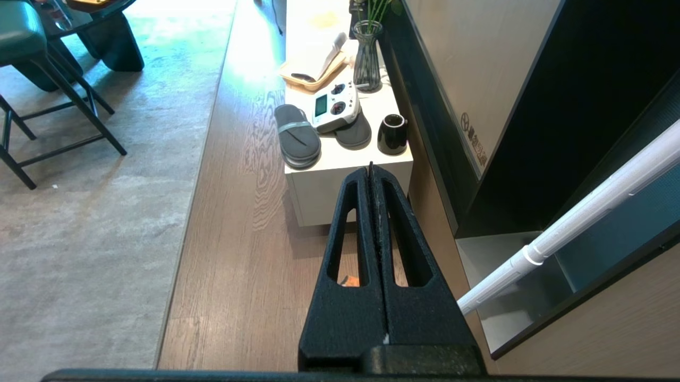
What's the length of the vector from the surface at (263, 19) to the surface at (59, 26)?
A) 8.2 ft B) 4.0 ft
B
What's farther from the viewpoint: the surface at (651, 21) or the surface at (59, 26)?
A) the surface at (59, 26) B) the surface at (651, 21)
A
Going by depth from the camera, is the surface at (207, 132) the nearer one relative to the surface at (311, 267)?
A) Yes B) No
B
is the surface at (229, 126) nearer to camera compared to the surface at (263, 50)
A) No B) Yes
B
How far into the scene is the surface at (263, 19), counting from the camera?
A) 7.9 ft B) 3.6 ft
A
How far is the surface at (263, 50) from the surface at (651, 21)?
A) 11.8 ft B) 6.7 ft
B
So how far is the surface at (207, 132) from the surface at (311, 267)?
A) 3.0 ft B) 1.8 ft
A
